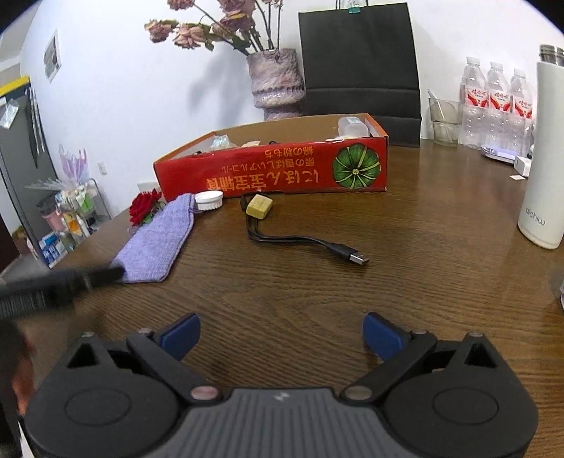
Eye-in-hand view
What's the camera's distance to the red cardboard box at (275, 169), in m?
Close to 0.313 meters.
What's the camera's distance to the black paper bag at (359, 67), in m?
Close to 0.427 meters.
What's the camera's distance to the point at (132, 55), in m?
Close to 0.713 meters.
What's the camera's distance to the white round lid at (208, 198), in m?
Close to 0.318 meters.
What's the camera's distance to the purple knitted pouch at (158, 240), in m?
Close to 0.275 meters.
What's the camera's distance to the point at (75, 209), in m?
Close to 1.231 meters.
